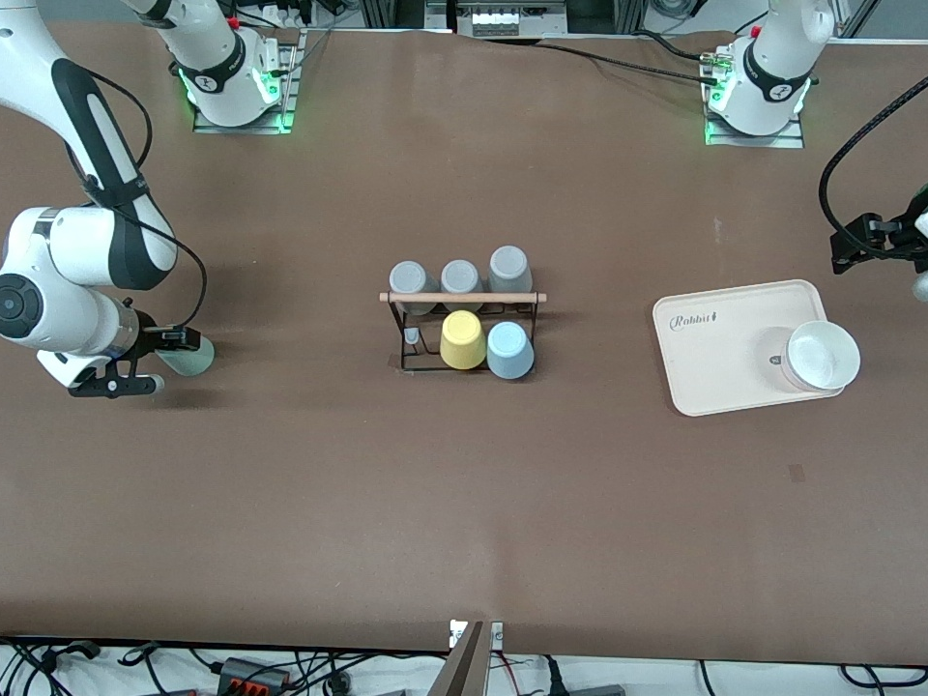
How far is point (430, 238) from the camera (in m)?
1.190
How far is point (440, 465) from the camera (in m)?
1.053
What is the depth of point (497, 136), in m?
1.254
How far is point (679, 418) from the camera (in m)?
1.075
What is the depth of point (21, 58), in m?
0.633
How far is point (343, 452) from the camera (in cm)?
106.1
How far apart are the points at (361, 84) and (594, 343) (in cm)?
73.0
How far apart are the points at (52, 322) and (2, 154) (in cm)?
81.0
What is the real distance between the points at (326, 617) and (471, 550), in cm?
24.4
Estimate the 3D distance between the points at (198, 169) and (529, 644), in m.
1.061
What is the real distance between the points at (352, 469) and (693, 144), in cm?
90.2
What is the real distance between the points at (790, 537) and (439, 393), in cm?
61.8
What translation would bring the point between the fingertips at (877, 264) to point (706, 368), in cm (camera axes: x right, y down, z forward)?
-4.9, 12.8, 40.8
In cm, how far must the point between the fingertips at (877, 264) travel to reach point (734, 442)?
44.6
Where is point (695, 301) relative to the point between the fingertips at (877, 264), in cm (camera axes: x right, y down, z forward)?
-5.4, 0.7, 44.7
